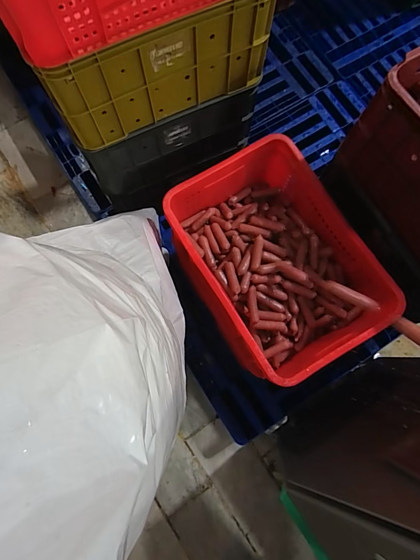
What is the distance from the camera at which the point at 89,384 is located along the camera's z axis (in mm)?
243

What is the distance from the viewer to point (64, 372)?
0.231 metres

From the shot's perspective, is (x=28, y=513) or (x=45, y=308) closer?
(x=28, y=513)

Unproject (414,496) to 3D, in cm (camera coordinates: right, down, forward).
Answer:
(31.6, 33.5, 52.4)

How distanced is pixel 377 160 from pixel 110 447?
770 millimetres

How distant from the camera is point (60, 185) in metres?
1.485

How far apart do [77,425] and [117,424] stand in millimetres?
30

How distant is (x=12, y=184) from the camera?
1502mm

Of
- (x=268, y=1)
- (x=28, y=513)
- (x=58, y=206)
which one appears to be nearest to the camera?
(x=28, y=513)

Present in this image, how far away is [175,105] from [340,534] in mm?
987

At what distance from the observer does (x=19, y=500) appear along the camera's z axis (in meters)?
0.177

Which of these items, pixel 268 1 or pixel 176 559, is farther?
pixel 176 559

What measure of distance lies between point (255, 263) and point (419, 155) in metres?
0.393

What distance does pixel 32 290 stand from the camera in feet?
0.855

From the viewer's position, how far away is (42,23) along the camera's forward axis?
527 millimetres

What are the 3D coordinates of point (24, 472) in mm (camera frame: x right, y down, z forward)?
(-102, 106, 187)

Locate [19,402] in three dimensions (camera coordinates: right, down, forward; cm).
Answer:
(-11.3, 7.2, 20.1)

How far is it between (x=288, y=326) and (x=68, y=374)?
696 millimetres

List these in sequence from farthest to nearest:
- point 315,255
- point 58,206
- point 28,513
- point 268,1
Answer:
point 58,206
point 315,255
point 268,1
point 28,513

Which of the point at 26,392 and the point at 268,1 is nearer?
the point at 26,392

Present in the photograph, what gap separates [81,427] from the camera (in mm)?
225

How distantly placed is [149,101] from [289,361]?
0.708 meters

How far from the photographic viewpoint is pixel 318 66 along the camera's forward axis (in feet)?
4.658
